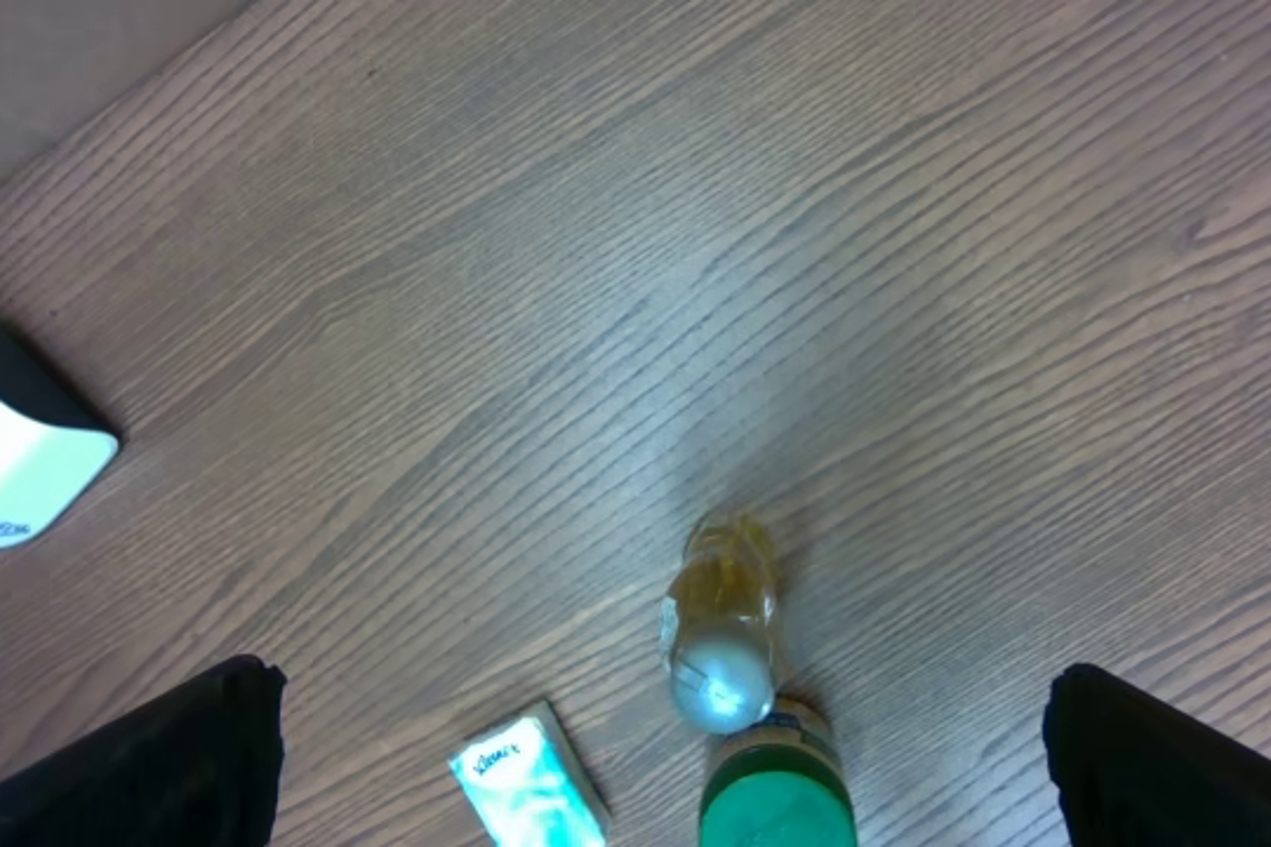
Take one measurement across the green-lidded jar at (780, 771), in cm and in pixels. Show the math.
Physical span ~ 5.6 cm
Edge pixels: (709, 771), (841, 771)
Span in the image = 841 - 709 = 132 px
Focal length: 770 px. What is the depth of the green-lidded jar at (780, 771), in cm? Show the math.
Depth = focal length * physical span / span in the image = 770 * 5.6 / 132 = 32.7 cm
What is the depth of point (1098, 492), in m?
0.376
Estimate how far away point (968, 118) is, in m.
0.378
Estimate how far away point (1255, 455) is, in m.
0.370
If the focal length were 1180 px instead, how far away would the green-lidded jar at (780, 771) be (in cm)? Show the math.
Depth = focal length * physical span / span in the image = 1180 * 5.6 / 132 = 50.1 cm
